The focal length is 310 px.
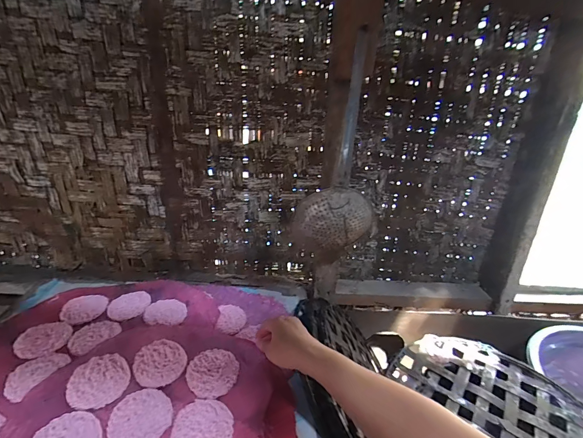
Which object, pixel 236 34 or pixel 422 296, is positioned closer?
pixel 236 34

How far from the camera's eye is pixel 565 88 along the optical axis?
60.8 centimetres

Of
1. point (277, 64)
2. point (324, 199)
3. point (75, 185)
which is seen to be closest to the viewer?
point (324, 199)

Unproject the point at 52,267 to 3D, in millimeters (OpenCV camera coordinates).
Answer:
(-714, 145, 928)

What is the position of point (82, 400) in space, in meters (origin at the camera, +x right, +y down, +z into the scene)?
(-0.288, 0.250, 0.428)

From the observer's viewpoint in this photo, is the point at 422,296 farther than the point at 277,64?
Yes

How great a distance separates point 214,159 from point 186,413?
541 millimetres

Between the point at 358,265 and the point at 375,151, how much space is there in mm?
348

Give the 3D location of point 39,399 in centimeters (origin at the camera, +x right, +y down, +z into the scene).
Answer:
(-34.7, 24.9, 42.8)

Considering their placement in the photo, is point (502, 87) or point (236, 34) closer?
point (236, 34)

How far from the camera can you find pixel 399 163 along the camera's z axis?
2.686 feet

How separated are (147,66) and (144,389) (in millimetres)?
640

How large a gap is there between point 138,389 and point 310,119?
2.078 ft

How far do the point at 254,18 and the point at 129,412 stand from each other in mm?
741

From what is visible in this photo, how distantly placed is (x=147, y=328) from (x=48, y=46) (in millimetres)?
636

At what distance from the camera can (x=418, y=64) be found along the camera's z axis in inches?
28.48

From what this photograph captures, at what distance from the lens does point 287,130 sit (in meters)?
0.757

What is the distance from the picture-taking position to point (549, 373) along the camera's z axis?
0.803 meters

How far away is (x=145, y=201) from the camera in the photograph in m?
0.826

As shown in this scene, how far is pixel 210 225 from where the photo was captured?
34.16 inches

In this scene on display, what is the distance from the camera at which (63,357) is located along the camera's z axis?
0.491m

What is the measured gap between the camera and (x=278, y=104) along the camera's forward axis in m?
0.732

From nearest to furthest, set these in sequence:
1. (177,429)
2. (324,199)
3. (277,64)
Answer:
(177,429) → (324,199) → (277,64)
